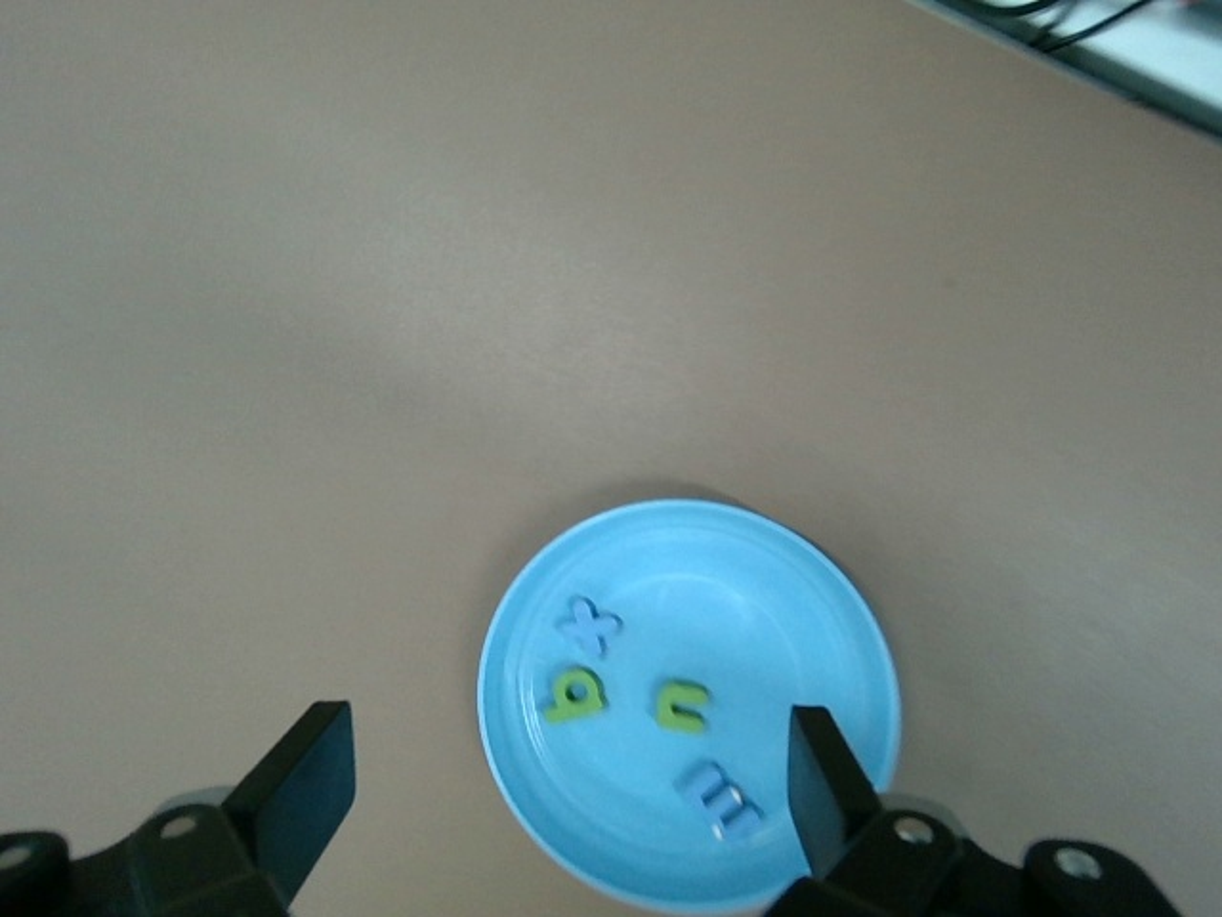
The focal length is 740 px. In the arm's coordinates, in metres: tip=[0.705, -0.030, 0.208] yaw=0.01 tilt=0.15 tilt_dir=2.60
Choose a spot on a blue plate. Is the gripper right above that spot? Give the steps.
Blue plate: at (655, 644)
Going straight down, the gripper lands at: (652, 586)
Error right in the picture ≈ 0.002 m
Error up in the picture ≈ -0.030 m
Picture right, in the arm's axes = (cos(yaw), sin(yaw)) = (cos(0.01), sin(0.01)) = (1.000, 0.010)
Picture up, in the arm's axes = (-sin(yaw), cos(yaw)) = (-0.010, 1.000)
Move = error right · picture right + error up · picture up = 0.002 · (1.000, 0.010) + (-0.030) · (-0.010, 1.000) = (0.002, -0.030) m
Goal = tip + move = (0.705, -0.030) + (0.002, -0.030) = (0.707, -0.060) m
Length of the move = √(0.002² + (-0.030)²) = 0.030 m
Lined up (within 0.02 m)? 0.030 ≥ 0.02, so no
